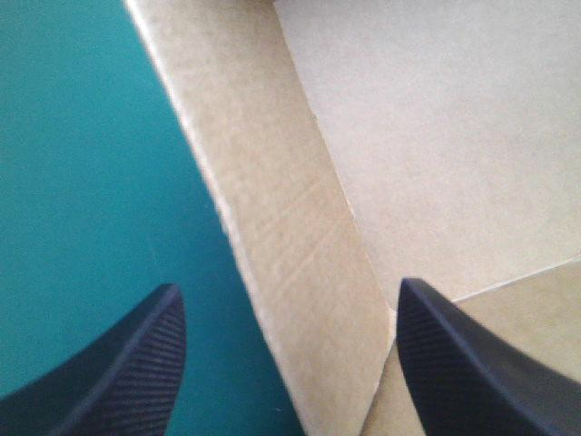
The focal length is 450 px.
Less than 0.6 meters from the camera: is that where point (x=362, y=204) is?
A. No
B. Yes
B
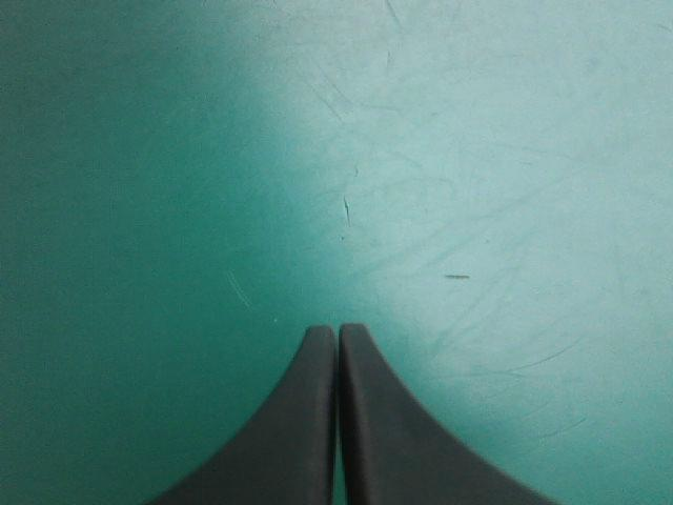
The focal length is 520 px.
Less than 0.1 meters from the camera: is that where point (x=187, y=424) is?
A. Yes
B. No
B
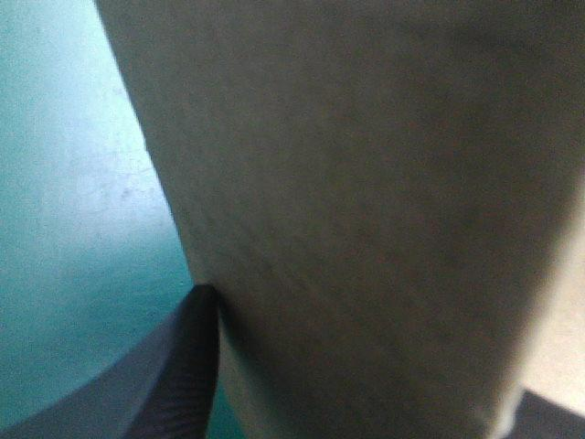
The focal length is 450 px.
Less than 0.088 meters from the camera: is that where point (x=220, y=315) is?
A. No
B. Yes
A
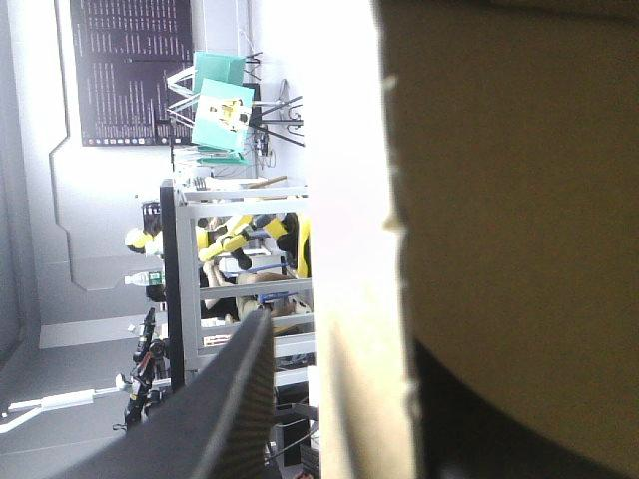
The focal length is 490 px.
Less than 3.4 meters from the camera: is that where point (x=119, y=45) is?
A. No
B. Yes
A
